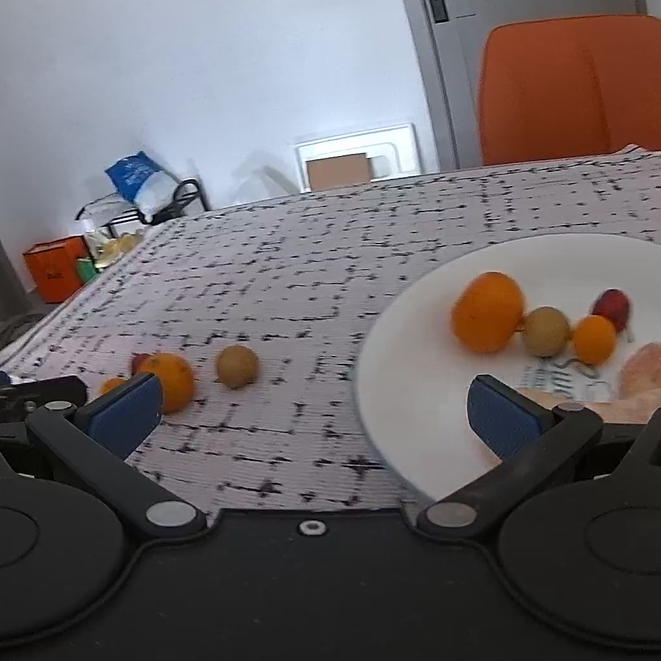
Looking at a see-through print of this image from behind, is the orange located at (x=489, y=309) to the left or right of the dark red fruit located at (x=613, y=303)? right
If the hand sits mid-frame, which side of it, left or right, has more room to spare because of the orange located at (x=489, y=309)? left
